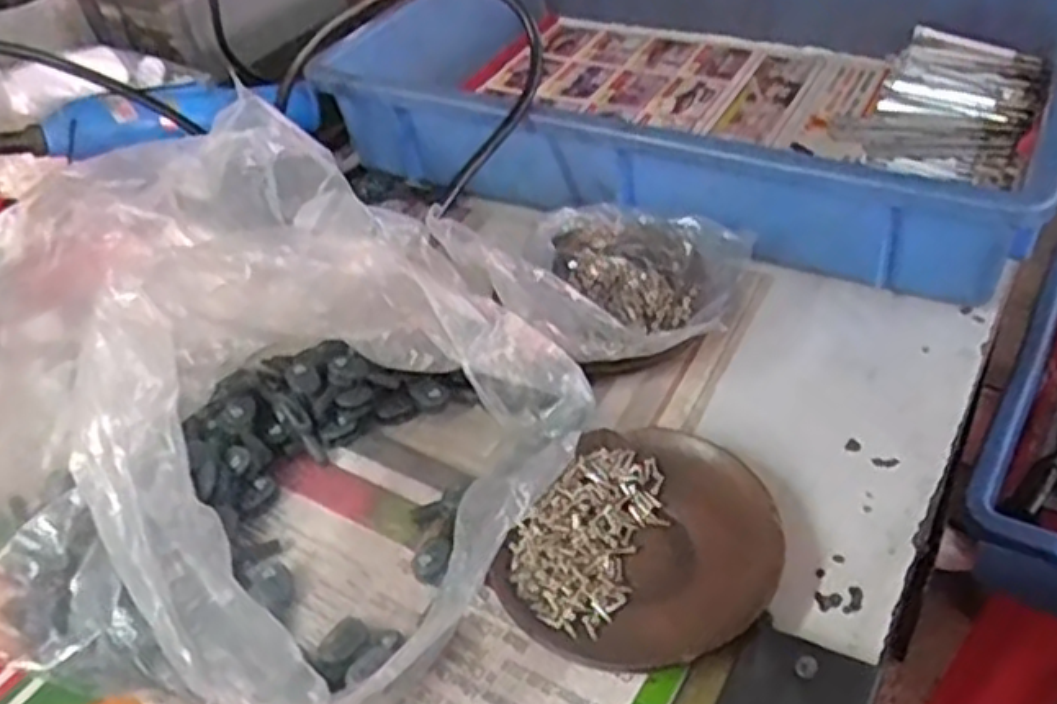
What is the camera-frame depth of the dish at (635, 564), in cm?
37.2
